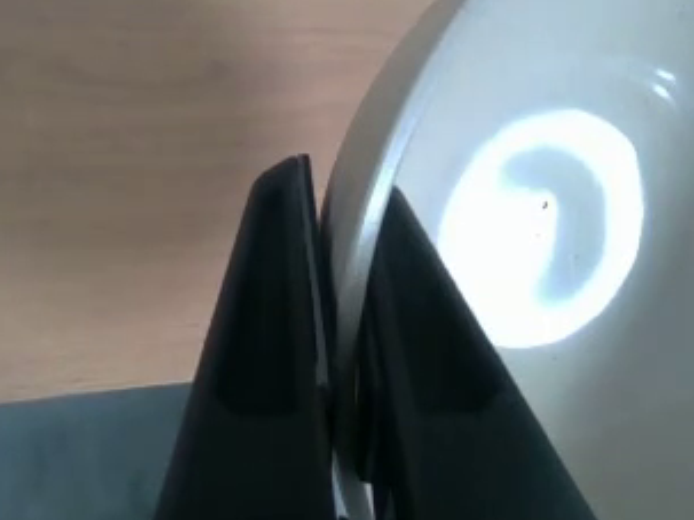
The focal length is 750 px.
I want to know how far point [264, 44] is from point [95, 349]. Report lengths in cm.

About 14.1 centimetres.

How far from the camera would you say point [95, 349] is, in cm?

About 26.2 centimetres.

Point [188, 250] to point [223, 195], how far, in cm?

About 2.6 centimetres.

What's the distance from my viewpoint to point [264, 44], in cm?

About 30.7 centimetres.

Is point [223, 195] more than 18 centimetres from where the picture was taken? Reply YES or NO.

YES.

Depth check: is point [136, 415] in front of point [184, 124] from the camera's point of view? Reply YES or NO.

NO.

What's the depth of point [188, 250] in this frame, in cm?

About 28.2 centimetres.

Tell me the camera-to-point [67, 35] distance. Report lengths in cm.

About 27.3 centimetres.

